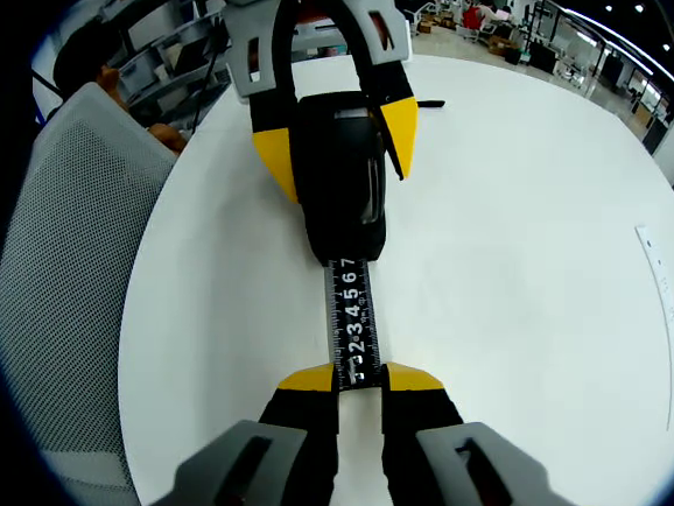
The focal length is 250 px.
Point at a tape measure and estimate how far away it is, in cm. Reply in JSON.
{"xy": [357, 364], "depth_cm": 11.4}
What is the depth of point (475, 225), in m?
0.17
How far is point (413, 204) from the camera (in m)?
0.18
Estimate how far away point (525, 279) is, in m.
0.15
